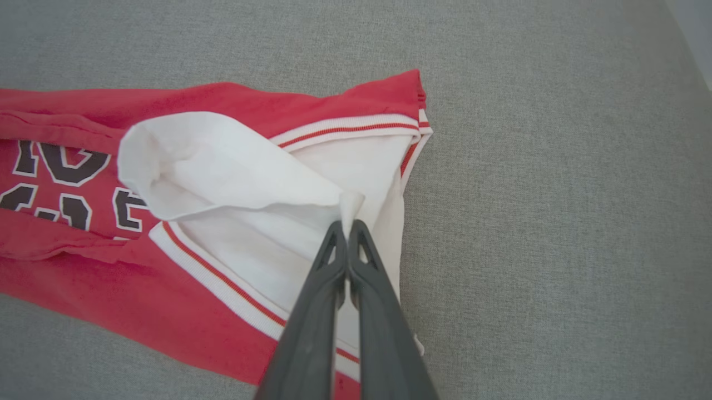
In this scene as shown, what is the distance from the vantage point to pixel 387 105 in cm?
17.3

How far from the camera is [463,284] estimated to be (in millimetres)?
166

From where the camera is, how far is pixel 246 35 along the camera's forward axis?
21.7cm

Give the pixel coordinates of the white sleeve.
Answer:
(349, 202)

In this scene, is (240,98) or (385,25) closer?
(240,98)

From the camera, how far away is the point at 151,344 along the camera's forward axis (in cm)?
15.5

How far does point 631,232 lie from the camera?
175 millimetres

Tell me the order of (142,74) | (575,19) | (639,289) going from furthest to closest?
(575,19) > (142,74) > (639,289)

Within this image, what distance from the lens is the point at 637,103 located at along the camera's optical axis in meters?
0.205

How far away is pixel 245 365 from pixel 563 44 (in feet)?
1.103

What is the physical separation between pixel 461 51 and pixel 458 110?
5.7 centimetres

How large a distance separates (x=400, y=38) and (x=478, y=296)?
0.660 ft

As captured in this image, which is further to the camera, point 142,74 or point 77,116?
point 142,74

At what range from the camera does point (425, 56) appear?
8.21 inches

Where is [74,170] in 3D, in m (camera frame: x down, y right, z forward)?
(-0.034, -0.191, 0.177)

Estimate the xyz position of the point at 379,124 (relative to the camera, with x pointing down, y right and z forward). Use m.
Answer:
(-0.059, 0.014, 0.169)

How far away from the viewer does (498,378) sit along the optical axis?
0.157m

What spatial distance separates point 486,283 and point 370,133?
0.383 feet
